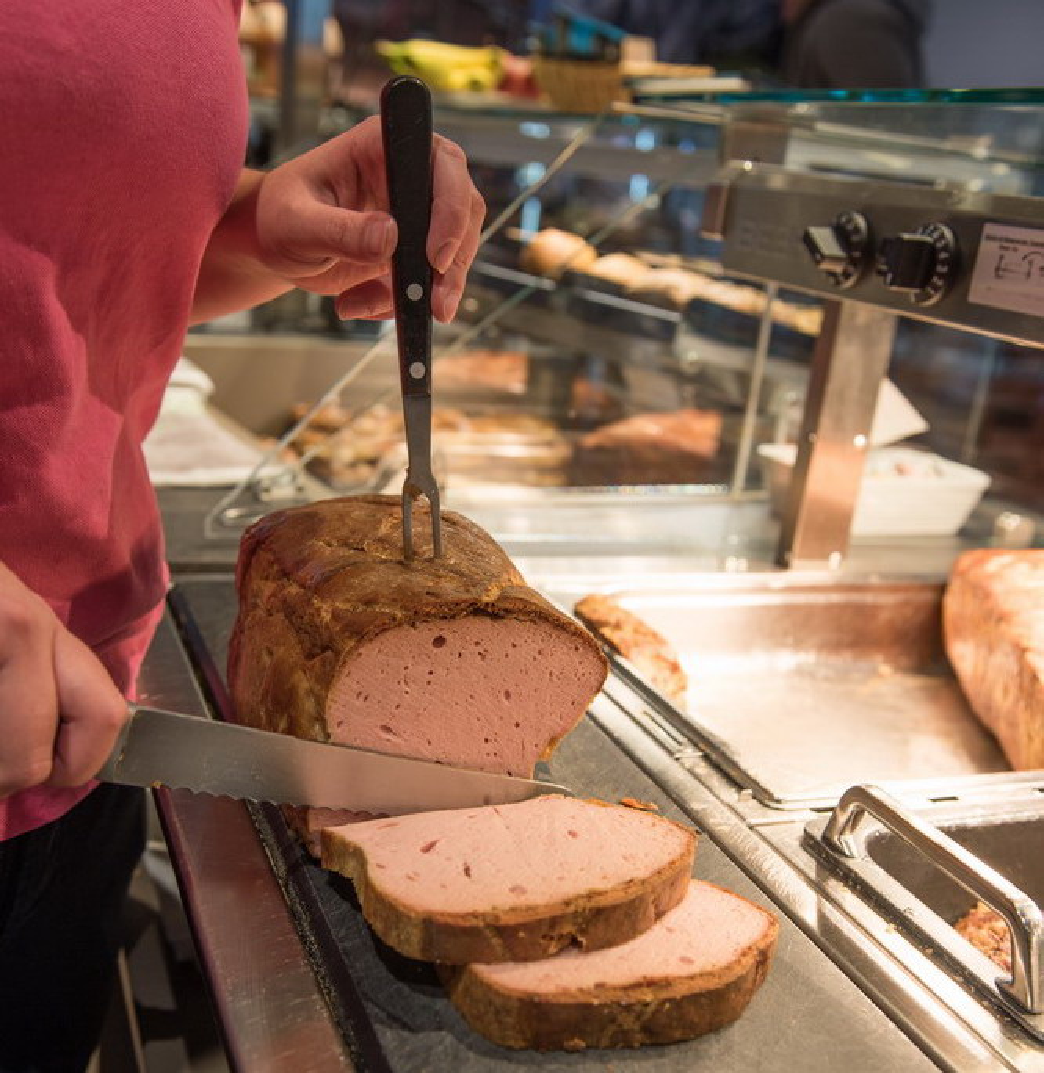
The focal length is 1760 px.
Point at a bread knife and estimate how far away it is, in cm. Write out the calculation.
Pixel: (295, 771)
Edge pixels: (116, 747), (568, 794)
Apparent span = √((568 - 116)² + (794 - 747)²) = 454 px
Actual span ≈ 21.5 cm
Distance from the camera = focal length · actual span / apparent span = 1760 · 21.5 / 454 = 83.3 cm
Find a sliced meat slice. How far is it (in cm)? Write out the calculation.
Pixel: (511, 876)
Edge pixels: (326, 867), (690, 870)
Apparent span = √((690 - 326)² + (870 - 867)²) = 364 px
Actual span ≈ 16.7 cm
Distance from the camera = focal length · actual span / apparent span = 1760 · 16.7 / 364 = 80.7 cm
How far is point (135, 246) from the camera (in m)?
0.852
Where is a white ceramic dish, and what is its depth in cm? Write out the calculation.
Pixel: (894, 491)
Edge pixels: (765, 473), (978, 500)
Apparent span = √((978 - 765)² + (500 - 473)²) = 215 px
Actual span ≈ 17.7 cm
Distance from the camera = focal length · actual span / apparent span = 1760 · 17.7 / 215 = 144.9 cm
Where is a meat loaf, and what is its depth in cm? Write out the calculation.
Pixel: (402, 639)
Edge pixels: (239, 586), (590, 699)
Apparent span = √((590 - 239)² + (699 - 586)²) = 369 px
Actual span ≈ 18.6 cm
Distance from the camera = focal length · actual span / apparent span = 1760 · 18.6 / 369 = 88.7 cm
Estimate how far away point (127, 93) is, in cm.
80.8
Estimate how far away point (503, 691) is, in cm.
89.2
